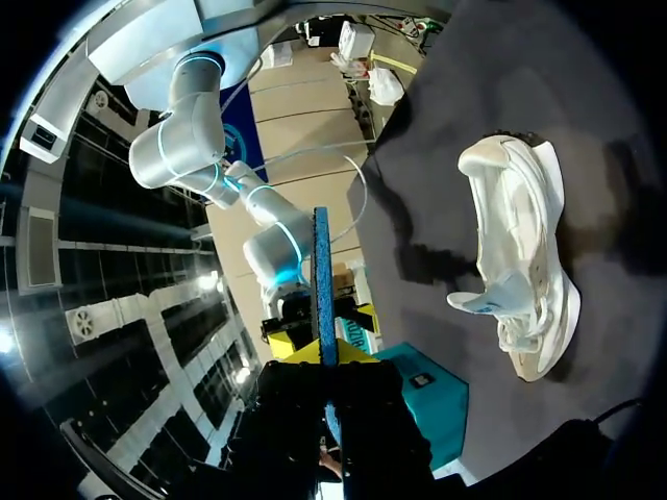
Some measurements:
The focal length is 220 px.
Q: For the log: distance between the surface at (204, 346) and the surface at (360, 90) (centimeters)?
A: about 698.8 cm
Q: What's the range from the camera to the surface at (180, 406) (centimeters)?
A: about 340.1 cm
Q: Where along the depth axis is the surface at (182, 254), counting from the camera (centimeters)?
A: about 520.5 cm
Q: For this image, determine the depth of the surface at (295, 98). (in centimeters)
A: about 203.2 cm
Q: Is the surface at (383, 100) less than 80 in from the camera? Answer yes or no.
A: yes
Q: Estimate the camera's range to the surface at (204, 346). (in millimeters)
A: about 5337 mm
